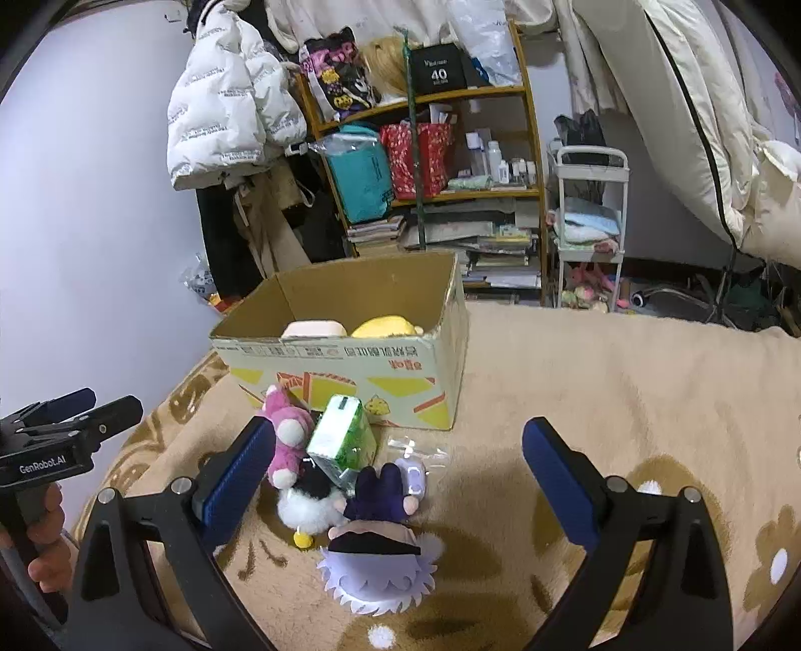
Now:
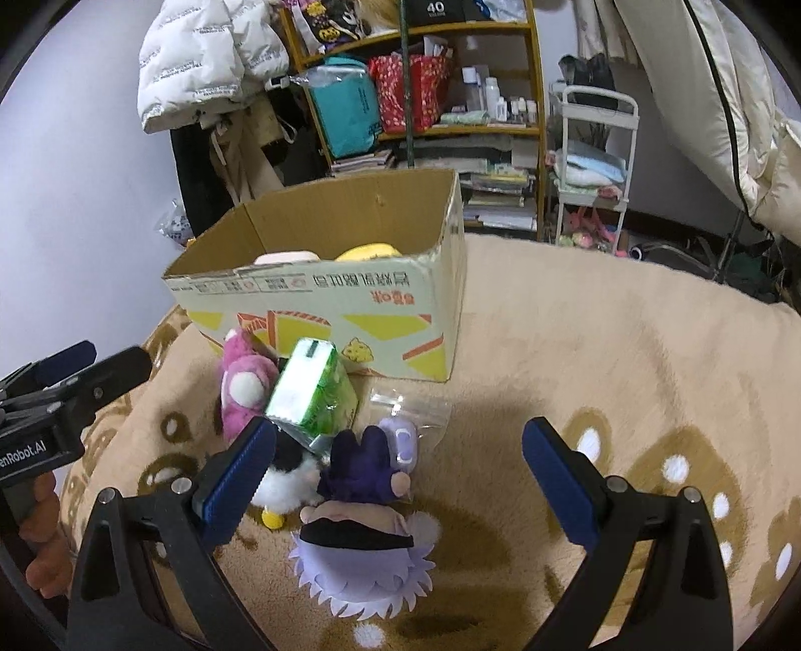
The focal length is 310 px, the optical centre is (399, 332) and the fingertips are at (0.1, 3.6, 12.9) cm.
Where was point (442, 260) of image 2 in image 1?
[442, 337]
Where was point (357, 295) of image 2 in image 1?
[378, 363]
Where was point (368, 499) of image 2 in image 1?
[385, 518]
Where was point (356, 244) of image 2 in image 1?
[374, 315]
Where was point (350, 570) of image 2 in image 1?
[369, 571]
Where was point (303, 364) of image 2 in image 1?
[335, 415]
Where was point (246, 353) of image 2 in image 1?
[285, 405]
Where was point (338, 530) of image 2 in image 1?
[360, 540]
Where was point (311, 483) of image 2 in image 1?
[339, 508]
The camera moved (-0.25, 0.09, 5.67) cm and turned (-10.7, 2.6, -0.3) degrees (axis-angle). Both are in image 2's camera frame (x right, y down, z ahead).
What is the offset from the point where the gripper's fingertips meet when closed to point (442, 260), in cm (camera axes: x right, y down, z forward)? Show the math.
Match in image 1: (442, 337)
Lens distortion: too large to triangulate
Depth ~ 16.1 cm
Right of the camera = (x - centre x) * depth / focal length = (442 - 399) * 16.1 / 310 = 2.2 cm
Down from the camera = (y - centre y) * depth / focal length = (260 - 332) * 16.1 / 310 = -3.7 cm
Offset = (right, down, depth) - fingertips = (2.2, -3.7, 16.1) - (0.1, 3.6, 12.9) = (2.1, -7.3, 3.2) cm
Would closing now pinch that exact spot? no
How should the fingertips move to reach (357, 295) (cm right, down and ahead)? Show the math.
Match in image 1: (378, 363)
Lens distortion: small
With the camera's turn undone = (378, 363) rotated by (10.7, -2.6, 0.3) degrees = (364, 305)
Disparity in y = 305 - 295 = 10 px
Pixels from centre = 305 - 332 = -27 px
Depth = (focal length * move down - pixels from centre * move ahead) / disparity = (310 * 0.09 - (-27) * 5.67) / 10 = (27.9 - (-153.09)) / 10 = 180.99 / 10 = 18.1 cm
Right of the camera = (x - centre x) * depth / focal length = (357 - 399) * 18.1 / 310 = -2.5 cm
Down from the camera = (y - centre y) * depth / focal length = (295 - 332) * 18.1 / 310 = -2.2 cm
Offset = (right, down, depth) - fingertips = (-2.5, -2.2, 18.1) - (0.1, 3.6, 12.9) = (-2.6, -5.8, 5.2) cm
Would closing now pinch that exact spot? no
